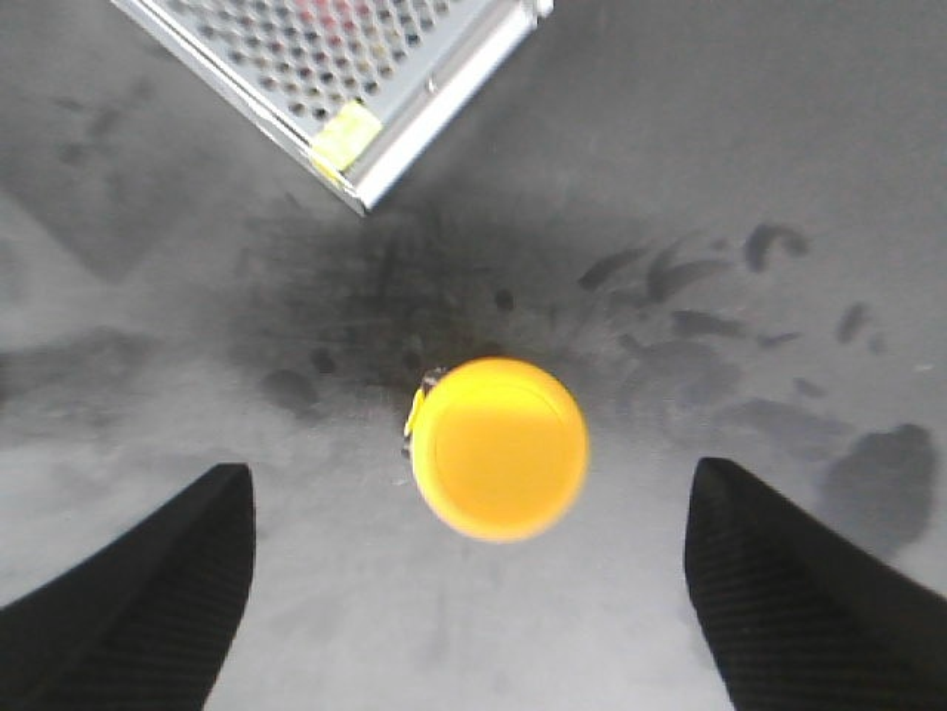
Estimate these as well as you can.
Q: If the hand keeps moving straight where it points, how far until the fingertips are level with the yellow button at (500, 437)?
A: Around 3.8 centimeters to go.
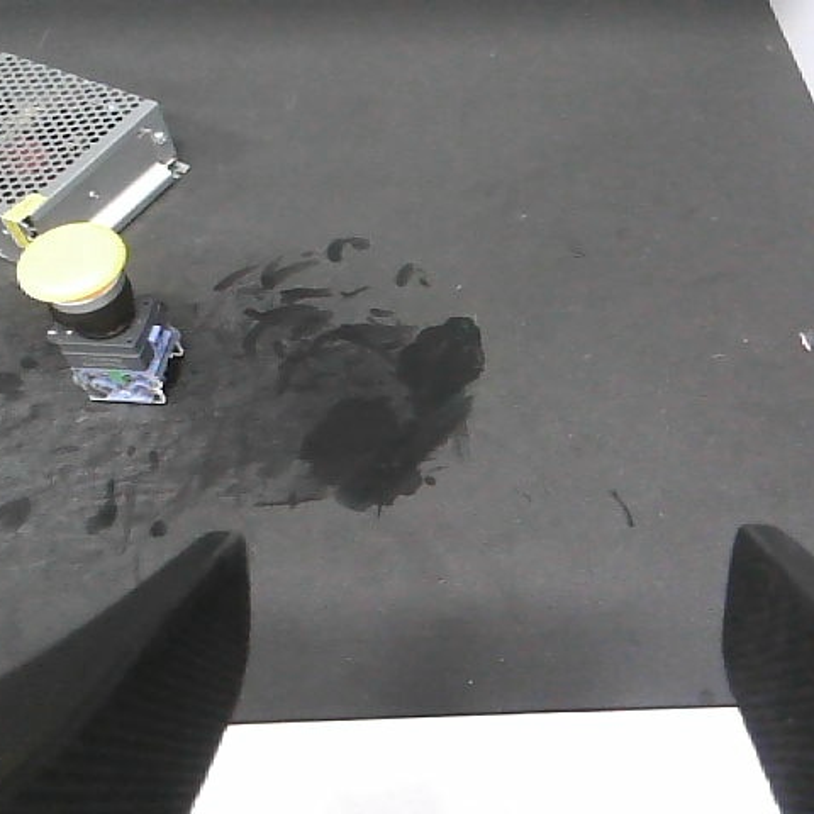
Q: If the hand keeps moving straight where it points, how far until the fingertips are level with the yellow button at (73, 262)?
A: Around 20.9 centimeters to go.
